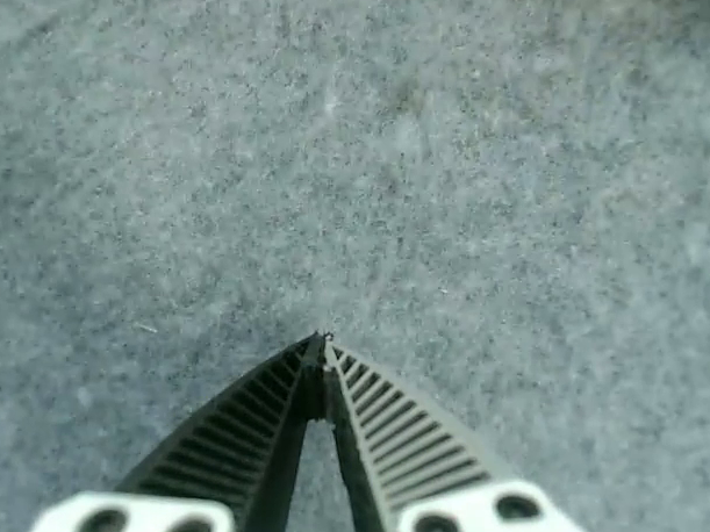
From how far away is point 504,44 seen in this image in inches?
5.59

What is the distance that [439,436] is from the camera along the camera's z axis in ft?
0.307

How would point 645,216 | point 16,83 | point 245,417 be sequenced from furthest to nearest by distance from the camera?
point 16,83
point 645,216
point 245,417

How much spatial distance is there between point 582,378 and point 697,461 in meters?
0.033

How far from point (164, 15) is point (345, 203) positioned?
3.08 inches

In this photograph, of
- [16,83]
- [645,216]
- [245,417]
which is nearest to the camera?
[245,417]

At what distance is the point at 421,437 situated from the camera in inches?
3.68

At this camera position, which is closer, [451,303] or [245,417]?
[245,417]

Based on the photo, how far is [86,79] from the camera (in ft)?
0.507

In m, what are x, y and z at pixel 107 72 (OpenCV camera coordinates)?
(-0.072, -0.057, 0.154)

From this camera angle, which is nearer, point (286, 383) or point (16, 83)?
point (286, 383)

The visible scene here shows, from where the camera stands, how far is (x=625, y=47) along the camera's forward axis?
13.9 cm

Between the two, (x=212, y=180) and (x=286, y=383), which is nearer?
(x=286, y=383)

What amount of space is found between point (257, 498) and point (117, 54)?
134 millimetres

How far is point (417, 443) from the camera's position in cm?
9.2

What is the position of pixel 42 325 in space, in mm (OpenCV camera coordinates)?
(-88, 17, 148)

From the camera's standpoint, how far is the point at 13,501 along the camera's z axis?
14.3cm

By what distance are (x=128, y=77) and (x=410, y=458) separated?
13.2cm

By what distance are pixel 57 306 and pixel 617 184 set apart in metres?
0.155

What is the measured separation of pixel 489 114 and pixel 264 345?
0.086 meters

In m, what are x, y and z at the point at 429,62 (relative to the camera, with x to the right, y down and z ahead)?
(0.020, -0.056, 0.144)

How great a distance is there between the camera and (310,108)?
0.479 ft

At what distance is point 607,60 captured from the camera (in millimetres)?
139
